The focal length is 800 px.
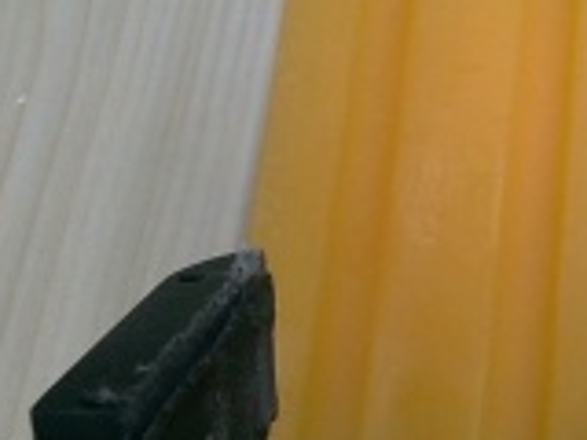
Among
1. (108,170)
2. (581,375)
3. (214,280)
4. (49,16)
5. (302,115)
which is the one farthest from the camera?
(49,16)

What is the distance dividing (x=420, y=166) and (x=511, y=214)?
18 mm

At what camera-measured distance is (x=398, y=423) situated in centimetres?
13.0

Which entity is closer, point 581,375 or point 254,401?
point 254,401

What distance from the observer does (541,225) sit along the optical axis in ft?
0.42

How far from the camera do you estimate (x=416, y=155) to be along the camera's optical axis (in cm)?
13.9

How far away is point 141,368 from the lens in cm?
7.4

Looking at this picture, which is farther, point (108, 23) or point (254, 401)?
point (108, 23)

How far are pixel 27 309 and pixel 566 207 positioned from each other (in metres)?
0.18

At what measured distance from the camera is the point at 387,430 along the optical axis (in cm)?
13.0

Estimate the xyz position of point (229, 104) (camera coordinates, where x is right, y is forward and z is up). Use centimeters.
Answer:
(-1.8, 25.5, 3.5)

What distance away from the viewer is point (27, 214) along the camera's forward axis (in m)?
0.27

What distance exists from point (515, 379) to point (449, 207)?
1.23 inches

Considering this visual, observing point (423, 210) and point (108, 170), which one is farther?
point (108, 170)

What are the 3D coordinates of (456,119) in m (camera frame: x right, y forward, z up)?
(0.029, 0.138, 0.018)

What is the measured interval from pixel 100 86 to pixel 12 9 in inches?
1.71

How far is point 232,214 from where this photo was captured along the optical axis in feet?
0.81

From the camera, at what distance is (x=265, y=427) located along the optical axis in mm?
96

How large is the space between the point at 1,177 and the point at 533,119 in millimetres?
189

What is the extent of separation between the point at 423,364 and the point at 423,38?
2.30 inches

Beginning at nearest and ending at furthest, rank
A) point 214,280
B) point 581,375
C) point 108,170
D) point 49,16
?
point 214,280, point 581,375, point 108,170, point 49,16

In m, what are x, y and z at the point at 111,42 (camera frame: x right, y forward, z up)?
(-0.054, 0.273, 0.056)

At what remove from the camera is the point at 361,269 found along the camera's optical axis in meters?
0.14
